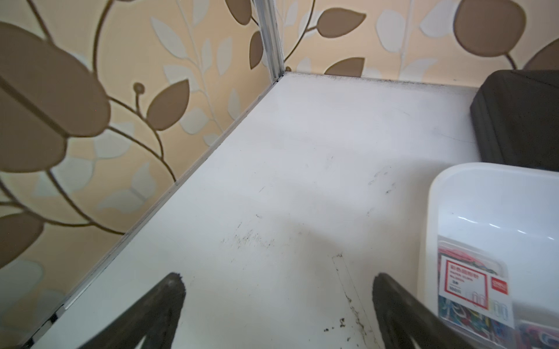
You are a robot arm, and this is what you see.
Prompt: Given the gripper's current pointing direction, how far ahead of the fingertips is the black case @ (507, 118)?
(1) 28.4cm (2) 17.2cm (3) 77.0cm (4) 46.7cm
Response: 2

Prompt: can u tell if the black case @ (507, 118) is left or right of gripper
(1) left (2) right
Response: 2

